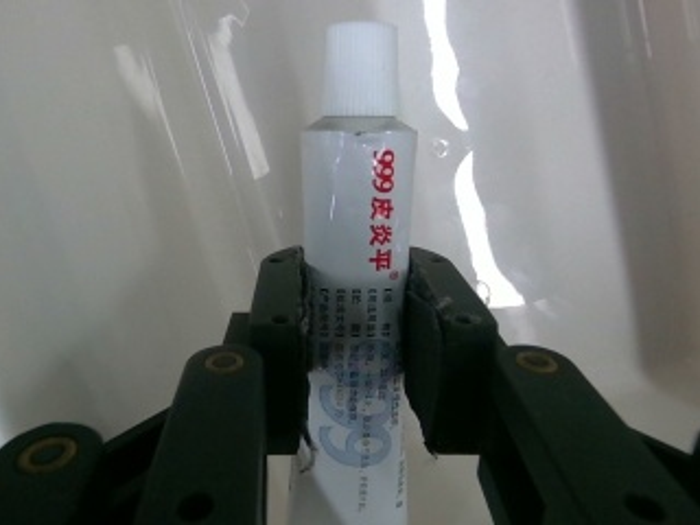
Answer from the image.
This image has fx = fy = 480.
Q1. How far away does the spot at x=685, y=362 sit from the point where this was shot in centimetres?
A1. 19.1 cm

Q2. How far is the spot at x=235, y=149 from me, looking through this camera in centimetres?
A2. 17.3 cm

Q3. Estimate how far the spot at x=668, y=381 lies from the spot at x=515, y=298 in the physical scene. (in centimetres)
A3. 6.9 cm

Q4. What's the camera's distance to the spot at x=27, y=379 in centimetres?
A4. 19.0 cm

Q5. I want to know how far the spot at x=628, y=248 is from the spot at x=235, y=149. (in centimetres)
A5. 14.9 cm

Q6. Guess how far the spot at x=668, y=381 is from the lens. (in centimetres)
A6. 19.3 cm

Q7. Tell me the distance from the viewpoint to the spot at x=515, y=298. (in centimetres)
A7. 18.5 cm

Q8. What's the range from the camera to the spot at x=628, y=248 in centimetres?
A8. 18.2 cm

